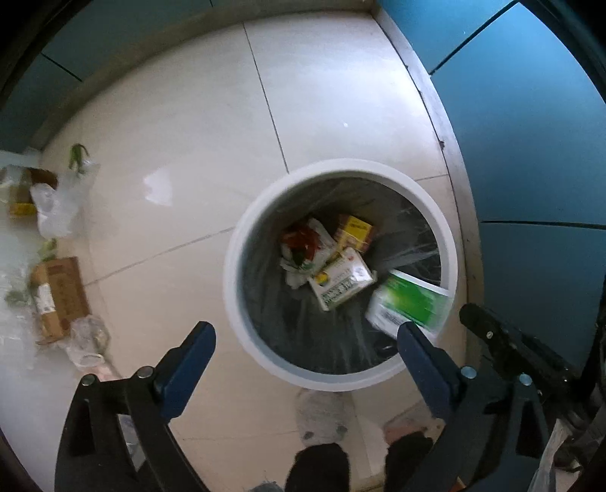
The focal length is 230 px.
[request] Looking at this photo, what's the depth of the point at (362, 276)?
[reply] It's about 0.342 m away.
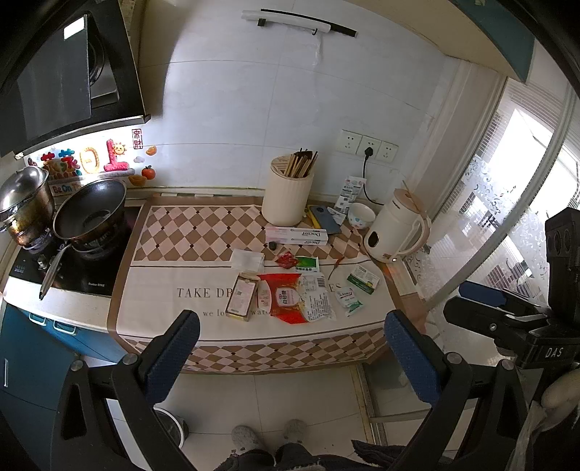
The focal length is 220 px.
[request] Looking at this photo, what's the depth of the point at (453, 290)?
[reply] It's about 0.563 m away.
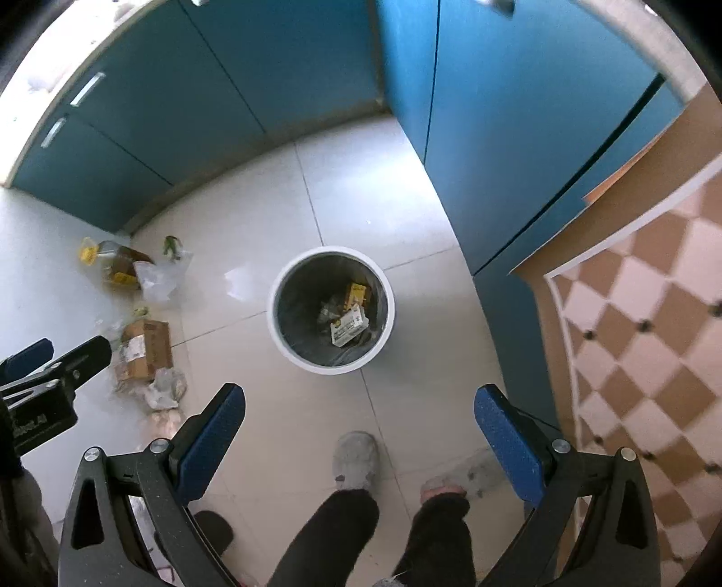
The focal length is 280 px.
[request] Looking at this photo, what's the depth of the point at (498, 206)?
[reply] It's about 0.406 m away.
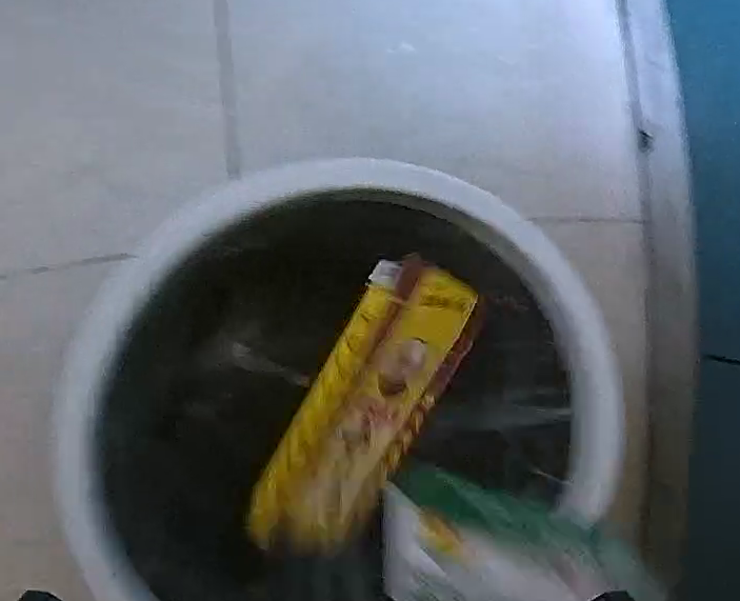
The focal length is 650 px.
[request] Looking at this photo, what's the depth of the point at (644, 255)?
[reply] It's about 0.557 m away.
